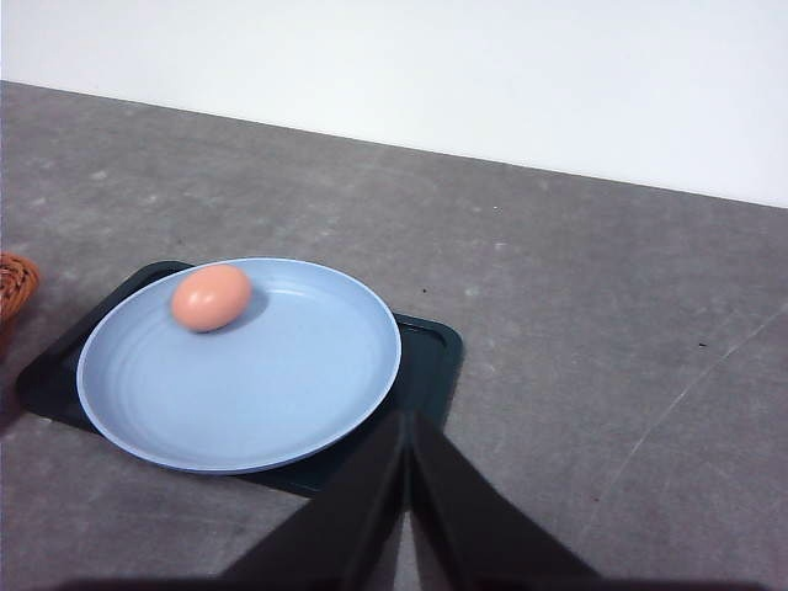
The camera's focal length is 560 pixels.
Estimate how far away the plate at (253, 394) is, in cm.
33.4
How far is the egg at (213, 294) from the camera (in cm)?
37.8
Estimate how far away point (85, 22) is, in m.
0.718
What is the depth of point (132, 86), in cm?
75.7
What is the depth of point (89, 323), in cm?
40.8
